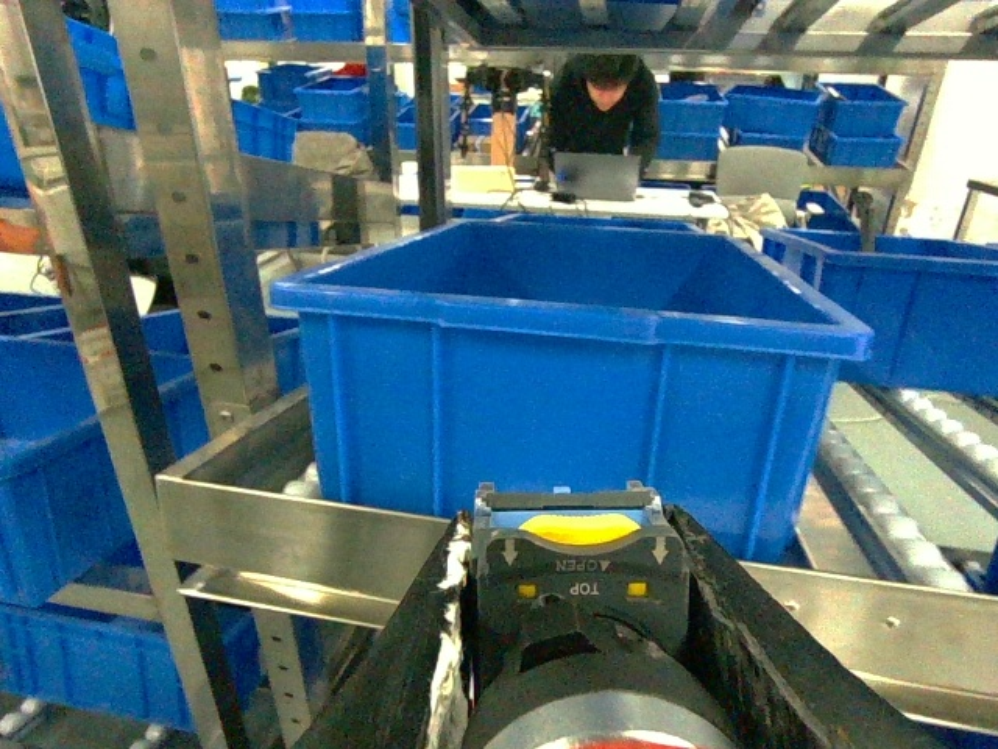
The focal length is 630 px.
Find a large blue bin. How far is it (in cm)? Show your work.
Position in the image: (527, 358)
Edge pixels: (303, 339), (824, 410)
Size in the image = sqrt((824 - 303)^2 + (410 - 339)^2) = 526 px
Real size ≈ 32.4 cm
Depth = focal length * real size / size in the image = 630 * 32.4 / 526 = 38.8 cm
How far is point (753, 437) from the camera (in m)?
0.379
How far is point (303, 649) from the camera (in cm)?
72.8
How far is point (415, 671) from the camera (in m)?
0.065
